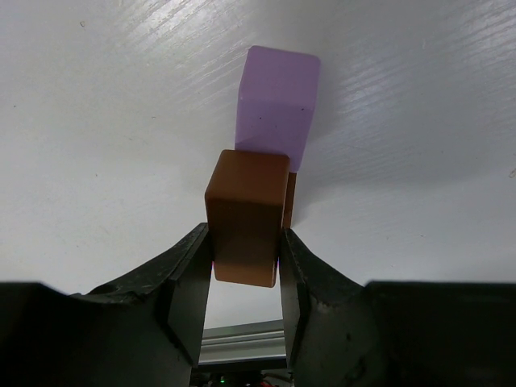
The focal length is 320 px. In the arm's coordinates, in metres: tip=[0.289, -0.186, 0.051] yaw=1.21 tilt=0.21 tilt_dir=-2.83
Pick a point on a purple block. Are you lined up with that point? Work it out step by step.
Purple block: pixel (280, 80)
Where the gripper would land: (245, 231)
Offset right in the picture ≈ 0.012 m
Offset up in the picture ≈ 0.064 m
Picture right, in the arm's axes = (cos(yaw), sin(yaw)) = (cos(1.21), sin(1.21)) = (0.353, 0.936)
Picture up, in the arm's axes = (-sin(yaw), cos(yaw)) = (-0.936, 0.353)
Move = offset right × picture right + offset up × picture up = 0.012 × (0.353, 0.936) + 0.064 × (-0.936, 0.353) = (-0.056, 0.034) m
Goal = tip + move = (0.289, -0.186) + (-0.056, 0.034) = (0.233, -0.152) m
Length of the move = √((-0.056)² + 0.034²) = 0.066 m
Lined up (within 0.02 m)? 0.066 ≥ 0.02, so no
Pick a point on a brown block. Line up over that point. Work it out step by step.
Brown block: pixel (244, 197)
Where the gripper would land: (245, 231)
Offset right in the picture ≈ 0.003 m
Offset up in the picture ≈ 0.035 m
Picture right, in the arm's axes = (cos(yaw), sin(yaw)) = (cos(1.21), sin(1.21)) = (0.353, 0.936)
Picture up, in the arm's axes = (-sin(yaw), cos(yaw)) = (-0.936, 0.353)
Move = offset right × picture right + offset up × picture up = 0.003 × (0.353, 0.936) + 0.035 × (-0.936, 0.353) = (-0.032, 0.015) m
Goal = tip + move = (0.289, -0.186) + (-0.032, 0.015) = (0.257, -0.171) m
Length of the move = √((-0.032)² + 0.015²) = 0.035 m
Already lined up (within 0.02 m)? 0.035 ≥ 0.02, so no
